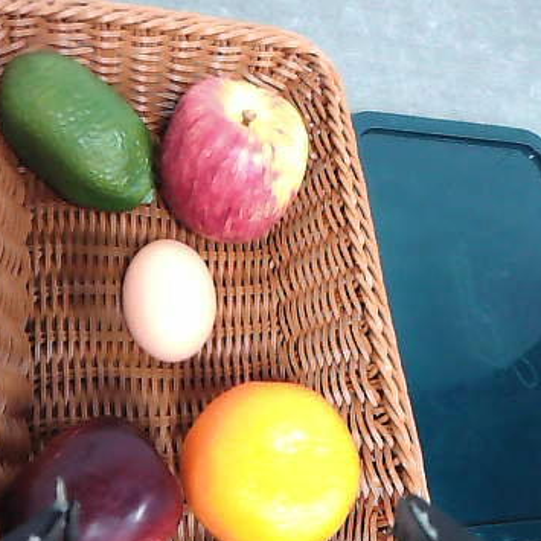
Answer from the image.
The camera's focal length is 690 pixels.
### Would moving the green avocado-like fruit @ <66, 124> rightward in the camera view bring it horizontally closer to the red apple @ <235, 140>?
yes

### If a person has spotted the egg @ <168, 284>, is looking leftward in the picture the right advice for finding the green avocado-like fruit @ <66, 124>?
yes

### Say someone nudges the egg @ <168, 284> straight away from the middle of the picture. Would it slide right or left?
left

